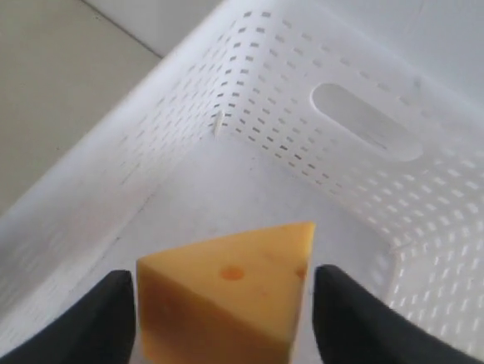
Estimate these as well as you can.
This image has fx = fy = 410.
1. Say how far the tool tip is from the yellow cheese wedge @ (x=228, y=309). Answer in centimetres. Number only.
2.2
